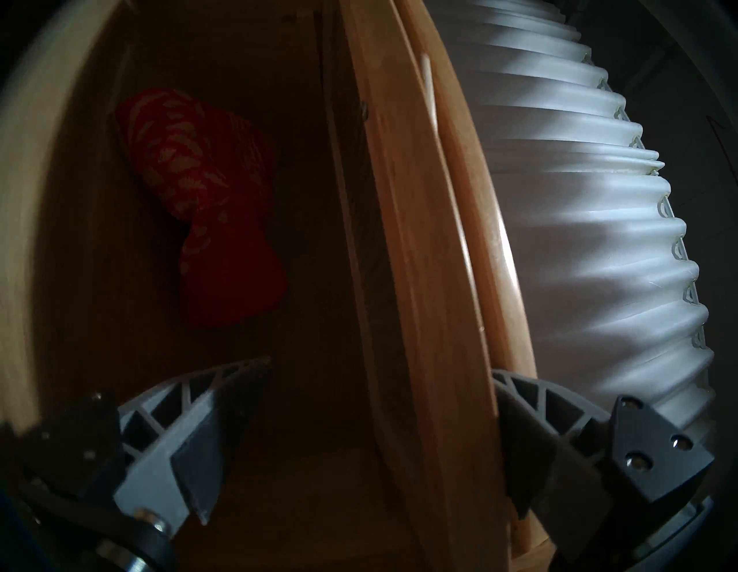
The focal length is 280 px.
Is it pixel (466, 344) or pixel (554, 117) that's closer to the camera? pixel (466, 344)
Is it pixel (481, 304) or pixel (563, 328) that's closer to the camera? pixel (481, 304)
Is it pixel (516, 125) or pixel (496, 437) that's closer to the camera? pixel (496, 437)
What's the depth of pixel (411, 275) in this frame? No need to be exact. 78 mm
